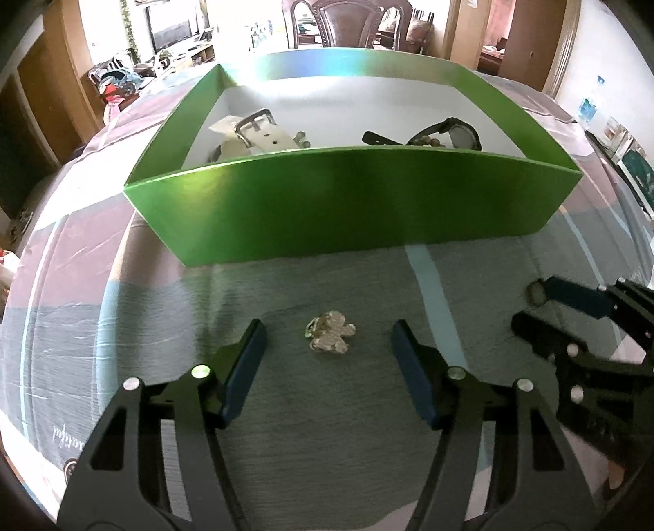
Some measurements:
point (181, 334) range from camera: 12.1cm
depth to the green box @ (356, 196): 10.8cm
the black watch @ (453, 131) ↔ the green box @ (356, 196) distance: 16.9cm
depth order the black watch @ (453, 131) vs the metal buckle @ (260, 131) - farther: the black watch
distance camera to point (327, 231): 12.9cm
